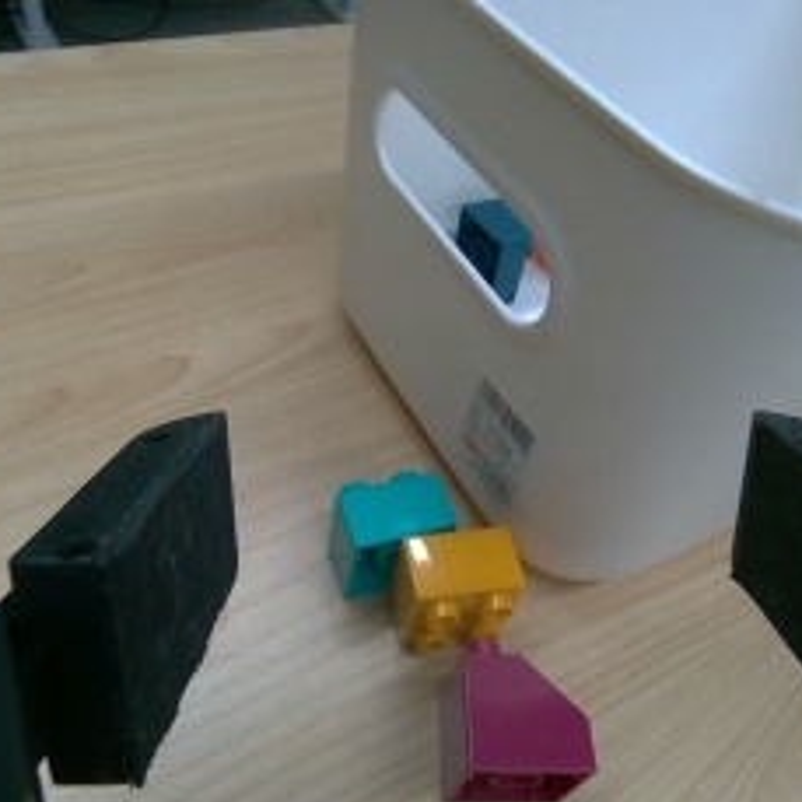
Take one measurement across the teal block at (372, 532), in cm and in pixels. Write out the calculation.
Real size ≈ 4.2 cm
Opposite edges: (334, 571), (433, 472)
Apparent size = sqrt((433 - 334)^2 + (571 - 472)^2) = 140 px
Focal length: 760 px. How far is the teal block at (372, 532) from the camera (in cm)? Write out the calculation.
Distance from the camera = focal length * real size / apparent size = 760 * 4.2 / 140 = 22.8 cm
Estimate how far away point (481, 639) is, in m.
0.219
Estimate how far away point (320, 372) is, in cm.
28.7
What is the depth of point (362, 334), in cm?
28.4
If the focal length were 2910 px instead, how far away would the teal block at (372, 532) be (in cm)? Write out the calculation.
Distance from the camera = focal length * real size / apparent size = 2910 * 4.2 / 140 = 87.3 cm
